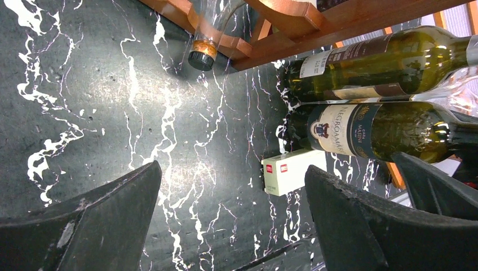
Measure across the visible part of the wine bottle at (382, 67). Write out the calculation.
Physical size ≈ 7.0 cm
Edges: (375, 38), (390, 96)
Size in the image = √((390 − 375)² + (96 − 38)²) = 60 px
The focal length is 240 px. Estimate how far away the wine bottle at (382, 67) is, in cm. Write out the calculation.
Distance from the camera = focal length × physical size ÷ size in the image = 240 × 7.0 ÷ 60 = 28.0 cm
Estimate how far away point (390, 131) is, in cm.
27.5
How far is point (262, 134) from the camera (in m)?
0.388
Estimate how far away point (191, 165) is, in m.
0.327
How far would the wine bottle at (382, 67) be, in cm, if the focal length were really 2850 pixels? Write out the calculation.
Distance from the camera = focal length × physical size ÷ size in the image = 2850 × 7.0 ÷ 60 = 332.5 cm
